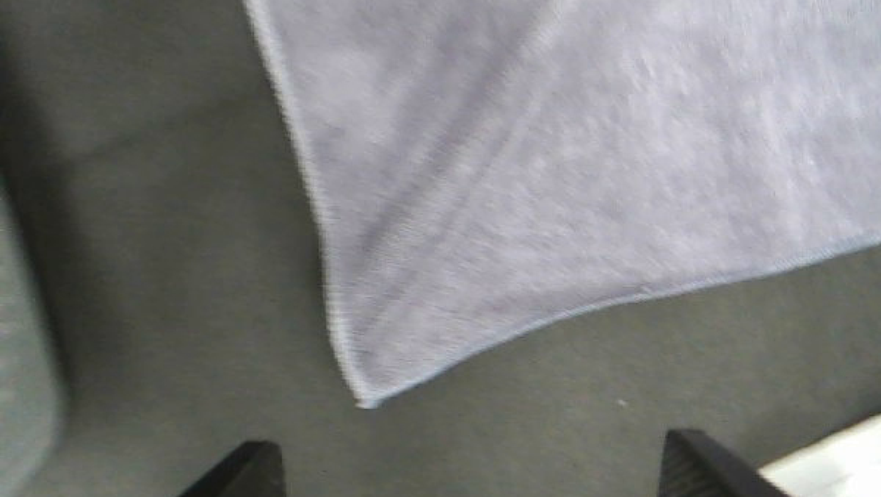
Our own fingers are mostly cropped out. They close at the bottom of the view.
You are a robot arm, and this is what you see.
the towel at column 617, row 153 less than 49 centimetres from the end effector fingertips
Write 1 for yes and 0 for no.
1
